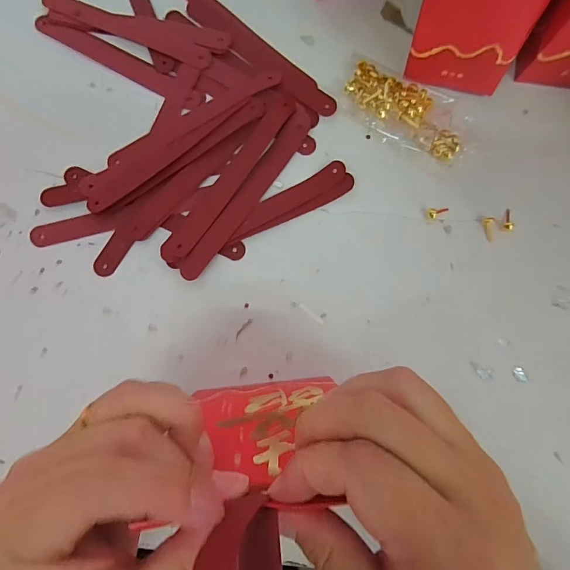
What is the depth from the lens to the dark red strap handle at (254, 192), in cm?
25.4
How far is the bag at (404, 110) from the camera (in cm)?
25.8
